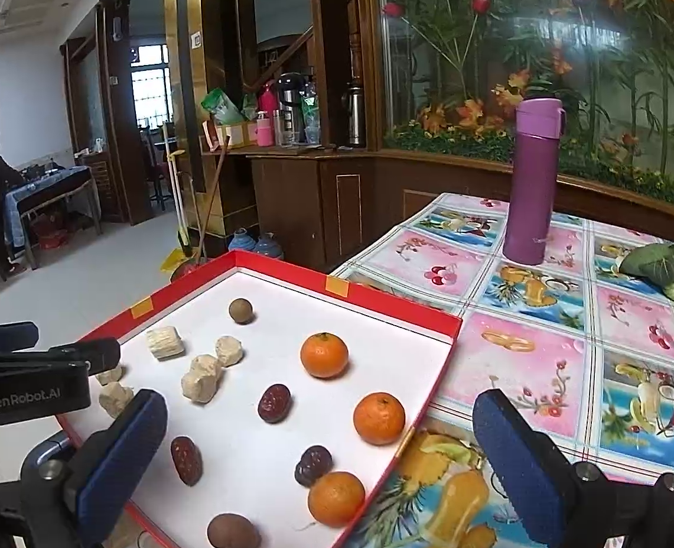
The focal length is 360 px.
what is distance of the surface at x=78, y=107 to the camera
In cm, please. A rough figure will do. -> roughly 336 centimetres
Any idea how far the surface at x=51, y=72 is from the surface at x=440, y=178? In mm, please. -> roughly 4882 millimetres
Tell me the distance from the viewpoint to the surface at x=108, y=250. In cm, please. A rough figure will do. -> roughly 270 centimetres
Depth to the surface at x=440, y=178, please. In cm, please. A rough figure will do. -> roughly 137 centimetres
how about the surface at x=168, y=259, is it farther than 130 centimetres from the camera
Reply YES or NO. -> YES
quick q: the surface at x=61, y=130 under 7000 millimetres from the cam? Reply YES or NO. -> YES
